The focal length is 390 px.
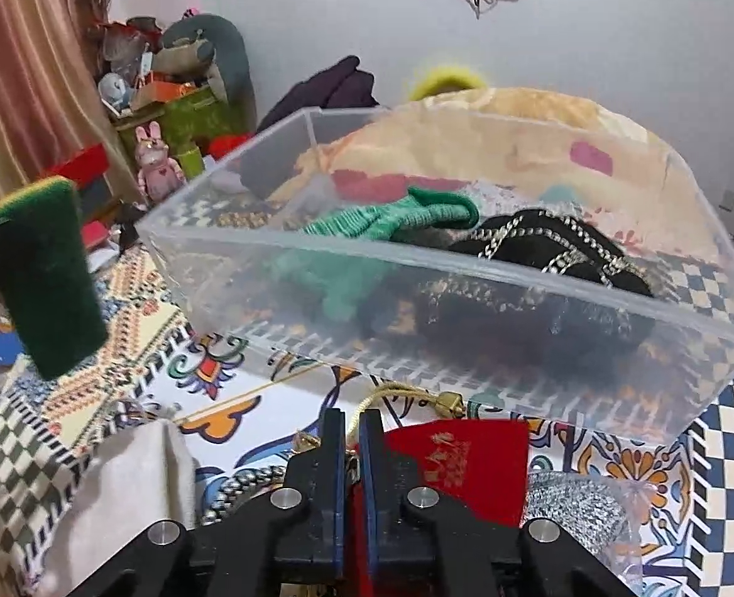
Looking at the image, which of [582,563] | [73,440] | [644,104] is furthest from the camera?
[644,104]

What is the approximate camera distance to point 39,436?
0.163 metres

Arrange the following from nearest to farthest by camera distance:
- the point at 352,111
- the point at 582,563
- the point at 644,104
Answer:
1. the point at 582,563
2. the point at 352,111
3. the point at 644,104

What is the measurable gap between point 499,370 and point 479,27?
4.907 ft

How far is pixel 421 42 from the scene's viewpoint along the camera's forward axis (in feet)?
4.130

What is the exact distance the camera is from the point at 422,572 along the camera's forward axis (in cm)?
6.0

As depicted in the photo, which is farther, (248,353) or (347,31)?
(347,31)

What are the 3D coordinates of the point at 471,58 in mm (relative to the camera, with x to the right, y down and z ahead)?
(404, -919, 1241)

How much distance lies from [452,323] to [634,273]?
0.113 meters

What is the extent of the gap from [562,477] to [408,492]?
86mm

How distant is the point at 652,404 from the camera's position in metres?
0.111

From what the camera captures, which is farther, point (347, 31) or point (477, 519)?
point (347, 31)

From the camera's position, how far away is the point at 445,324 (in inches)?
5.05

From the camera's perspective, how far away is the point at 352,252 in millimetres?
120

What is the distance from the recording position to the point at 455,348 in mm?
136

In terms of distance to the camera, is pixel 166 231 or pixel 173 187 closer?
pixel 166 231

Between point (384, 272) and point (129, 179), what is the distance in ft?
5.907

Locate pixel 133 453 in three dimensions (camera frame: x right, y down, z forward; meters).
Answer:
(-0.088, 0.057, 0.120)

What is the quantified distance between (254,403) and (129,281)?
7.11 inches

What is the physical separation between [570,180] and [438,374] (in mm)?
162

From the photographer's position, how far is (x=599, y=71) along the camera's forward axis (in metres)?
1.070

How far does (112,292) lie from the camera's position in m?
0.262

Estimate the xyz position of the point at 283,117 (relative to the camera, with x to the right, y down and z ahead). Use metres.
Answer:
(-0.190, -0.428, 0.829)
